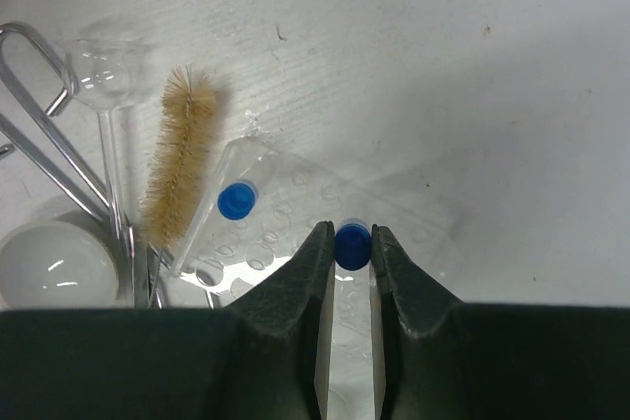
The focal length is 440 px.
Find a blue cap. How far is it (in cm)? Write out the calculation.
Pixel: (353, 242)
Opposite edges: (353, 223), (353, 270)
Span in pixels = 270 − 223 = 47 px
Actual span ≈ 1.5 cm
Distance from the camera = focal length × actual span ÷ span in pixels = 440 × 1.5 ÷ 47 = 14.0 cm
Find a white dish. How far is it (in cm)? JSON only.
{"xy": [53, 269], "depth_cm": 23.2}
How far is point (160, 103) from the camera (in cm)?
23.6
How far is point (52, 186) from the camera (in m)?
0.241
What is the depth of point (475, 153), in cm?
24.7
